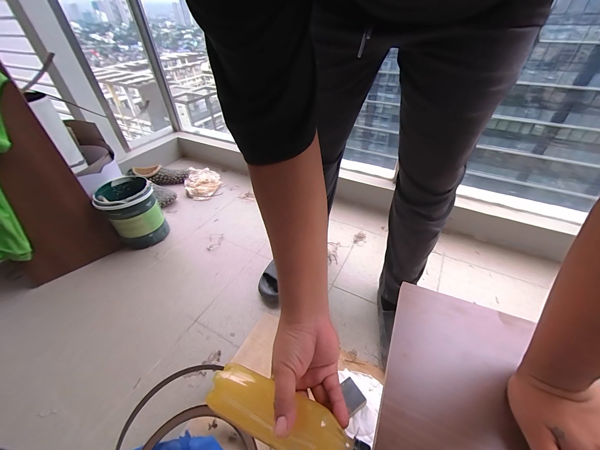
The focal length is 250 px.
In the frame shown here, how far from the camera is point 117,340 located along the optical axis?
0.702m

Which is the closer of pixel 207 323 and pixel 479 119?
pixel 479 119

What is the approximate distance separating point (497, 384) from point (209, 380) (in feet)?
1.955

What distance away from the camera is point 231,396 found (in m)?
0.302

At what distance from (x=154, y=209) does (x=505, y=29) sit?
1.002 metres

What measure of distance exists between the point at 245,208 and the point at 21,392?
2.630ft

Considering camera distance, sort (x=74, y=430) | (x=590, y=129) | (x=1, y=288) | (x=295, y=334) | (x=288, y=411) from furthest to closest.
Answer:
(x=1, y=288)
(x=590, y=129)
(x=74, y=430)
(x=295, y=334)
(x=288, y=411)

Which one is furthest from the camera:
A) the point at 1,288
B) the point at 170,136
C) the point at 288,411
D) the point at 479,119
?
the point at 170,136

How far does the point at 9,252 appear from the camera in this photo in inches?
29.88

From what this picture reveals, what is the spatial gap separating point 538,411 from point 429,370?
0.099 metres

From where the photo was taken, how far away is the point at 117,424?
0.568 meters

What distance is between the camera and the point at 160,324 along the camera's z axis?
729 mm

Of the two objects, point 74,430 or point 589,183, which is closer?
point 74,430

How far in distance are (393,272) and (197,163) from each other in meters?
1.109

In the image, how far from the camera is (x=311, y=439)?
10.58 inches

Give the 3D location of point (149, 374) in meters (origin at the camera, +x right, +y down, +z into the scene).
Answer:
(-0.378, 0.373, 0.636)

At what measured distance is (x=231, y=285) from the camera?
830mm

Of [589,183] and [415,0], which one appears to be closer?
[415,0]

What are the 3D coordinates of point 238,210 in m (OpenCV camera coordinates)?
(-0.262, -0.061, 1.085)

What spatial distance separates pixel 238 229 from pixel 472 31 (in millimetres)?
857

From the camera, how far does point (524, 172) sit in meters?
0.816

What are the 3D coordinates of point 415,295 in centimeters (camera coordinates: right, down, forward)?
(18.0, 10.9, 39.6)

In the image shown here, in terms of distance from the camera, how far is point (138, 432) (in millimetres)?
554
